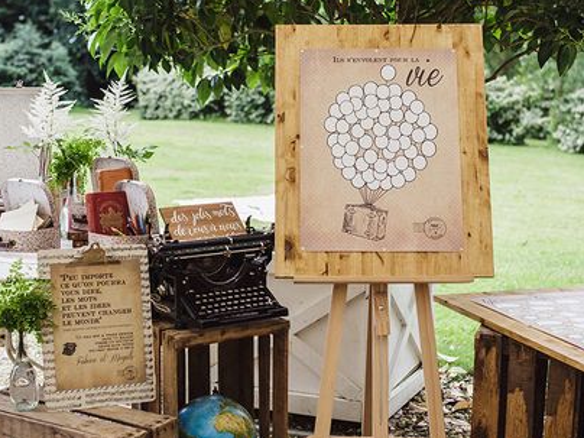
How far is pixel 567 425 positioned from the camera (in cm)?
268

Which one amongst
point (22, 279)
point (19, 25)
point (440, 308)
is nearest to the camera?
point (22, 279)

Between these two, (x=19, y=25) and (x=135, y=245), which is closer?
(x=135, y=245)

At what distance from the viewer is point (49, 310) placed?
269 cm

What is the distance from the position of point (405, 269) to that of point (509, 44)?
966 mm

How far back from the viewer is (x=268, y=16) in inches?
123

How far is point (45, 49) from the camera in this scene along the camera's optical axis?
15697 mm

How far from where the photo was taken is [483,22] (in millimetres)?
3358

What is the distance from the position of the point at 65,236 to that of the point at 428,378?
1.21 metres

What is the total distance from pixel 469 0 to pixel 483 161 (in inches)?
26.8

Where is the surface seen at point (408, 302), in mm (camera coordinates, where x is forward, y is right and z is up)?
(3718, 436, -314)

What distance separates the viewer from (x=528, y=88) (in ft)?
43.6

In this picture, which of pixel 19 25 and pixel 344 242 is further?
pixel 19 25

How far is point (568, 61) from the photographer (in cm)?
294

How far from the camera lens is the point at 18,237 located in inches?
116

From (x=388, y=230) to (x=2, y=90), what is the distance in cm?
154

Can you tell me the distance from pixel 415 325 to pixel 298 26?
1488 mm

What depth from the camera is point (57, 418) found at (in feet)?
8.68

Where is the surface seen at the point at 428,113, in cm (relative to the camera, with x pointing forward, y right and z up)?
(279, 38, 30)

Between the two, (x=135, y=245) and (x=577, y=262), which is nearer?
(x=135, y=245)

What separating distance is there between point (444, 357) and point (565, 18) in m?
1.98

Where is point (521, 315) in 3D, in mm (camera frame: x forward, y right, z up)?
(2839, 655, -277)

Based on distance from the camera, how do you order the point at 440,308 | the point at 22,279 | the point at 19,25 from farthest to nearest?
the point at 19,25, the point at 440,308, the point at 22,279
